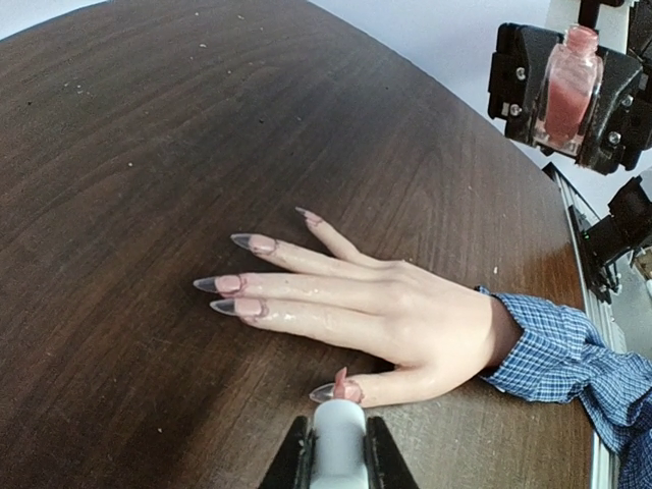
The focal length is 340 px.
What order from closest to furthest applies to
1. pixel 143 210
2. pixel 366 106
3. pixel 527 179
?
pixel 143 210, pixel 366 106, pixel 527 179

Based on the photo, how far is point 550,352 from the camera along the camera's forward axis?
18.7cm

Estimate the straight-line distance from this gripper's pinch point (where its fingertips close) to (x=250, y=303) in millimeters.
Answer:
65

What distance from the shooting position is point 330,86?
337mm

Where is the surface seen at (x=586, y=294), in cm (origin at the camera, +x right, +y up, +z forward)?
(34.4, -5.5, 38.1)

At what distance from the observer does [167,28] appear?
276mm

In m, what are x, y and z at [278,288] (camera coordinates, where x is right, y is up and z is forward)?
(-0.026, -0.016, 0.155)

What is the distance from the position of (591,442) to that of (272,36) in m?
0.569

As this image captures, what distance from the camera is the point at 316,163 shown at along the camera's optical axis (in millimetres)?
257

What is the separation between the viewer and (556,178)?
0.581 meters

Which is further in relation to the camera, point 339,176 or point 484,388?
point 339,176

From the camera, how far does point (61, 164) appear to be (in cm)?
15.9

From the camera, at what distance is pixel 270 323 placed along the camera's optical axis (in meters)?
0.138

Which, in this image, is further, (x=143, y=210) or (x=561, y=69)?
(x=143, y=210)

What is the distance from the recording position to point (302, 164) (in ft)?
0.819

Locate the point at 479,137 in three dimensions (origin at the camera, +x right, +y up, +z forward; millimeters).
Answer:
(216, 176, 462)

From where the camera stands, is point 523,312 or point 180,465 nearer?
point 180,465

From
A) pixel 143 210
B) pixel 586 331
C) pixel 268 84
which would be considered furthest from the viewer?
pixel 268 84

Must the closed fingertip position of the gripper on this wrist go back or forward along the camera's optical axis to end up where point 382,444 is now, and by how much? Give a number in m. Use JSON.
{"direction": "back", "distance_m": 0.019}

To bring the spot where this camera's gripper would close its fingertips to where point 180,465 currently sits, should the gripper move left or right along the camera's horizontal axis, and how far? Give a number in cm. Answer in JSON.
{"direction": "left", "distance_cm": 6.8}

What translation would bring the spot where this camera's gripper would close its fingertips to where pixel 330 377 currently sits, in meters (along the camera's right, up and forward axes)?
(-0.003, -0.012, 0.081)

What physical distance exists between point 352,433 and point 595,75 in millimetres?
136

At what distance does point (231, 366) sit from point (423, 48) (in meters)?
0.588

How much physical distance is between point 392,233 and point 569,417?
0.798 feet

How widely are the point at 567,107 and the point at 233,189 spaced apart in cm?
18.6

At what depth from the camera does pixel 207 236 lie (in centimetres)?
18.4

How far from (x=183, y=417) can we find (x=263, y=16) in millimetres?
464
